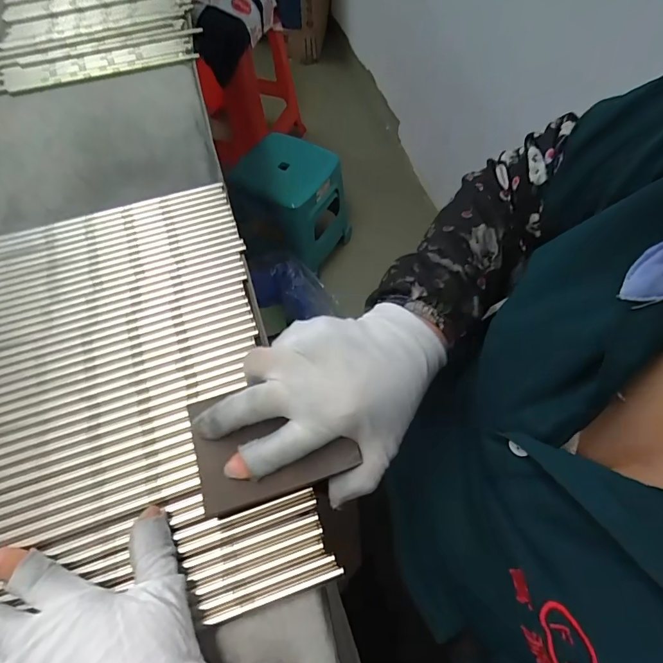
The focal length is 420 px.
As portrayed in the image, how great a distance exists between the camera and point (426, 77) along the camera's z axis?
100.9 centimetres

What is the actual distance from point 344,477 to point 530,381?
0.386 feet

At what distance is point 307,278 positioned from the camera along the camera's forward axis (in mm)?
1142

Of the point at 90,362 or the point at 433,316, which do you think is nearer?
the point at 433,316

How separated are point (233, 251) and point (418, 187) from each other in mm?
1314

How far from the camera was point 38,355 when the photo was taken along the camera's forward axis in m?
0.320

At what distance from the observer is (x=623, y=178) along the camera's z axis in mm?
216

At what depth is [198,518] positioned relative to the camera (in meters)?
0.259

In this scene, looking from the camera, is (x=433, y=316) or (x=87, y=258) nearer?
(x=433, y=316)

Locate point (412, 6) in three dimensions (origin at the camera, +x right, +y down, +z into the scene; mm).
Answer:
(137, -548, 704)

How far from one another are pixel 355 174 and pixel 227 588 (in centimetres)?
139.6

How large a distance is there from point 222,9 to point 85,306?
1168mm

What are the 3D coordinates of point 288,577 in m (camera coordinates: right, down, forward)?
(-0.025, 0.143, 0.243)

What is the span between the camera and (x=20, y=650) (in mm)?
211

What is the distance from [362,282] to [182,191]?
3.804 ft

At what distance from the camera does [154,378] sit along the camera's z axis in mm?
305

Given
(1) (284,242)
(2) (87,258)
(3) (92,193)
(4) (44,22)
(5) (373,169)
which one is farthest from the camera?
(5) (373,169)

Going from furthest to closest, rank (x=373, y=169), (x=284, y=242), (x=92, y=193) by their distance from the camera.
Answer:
(x=373, y=169)
(x=284, y=242)
(x=92, y=193)

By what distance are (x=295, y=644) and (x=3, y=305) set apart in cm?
33.8

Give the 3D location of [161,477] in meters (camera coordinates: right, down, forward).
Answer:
(-0.111, 0.095, 0.271)

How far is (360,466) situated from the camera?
0.248 meters

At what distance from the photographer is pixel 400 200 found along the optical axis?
4.990ft
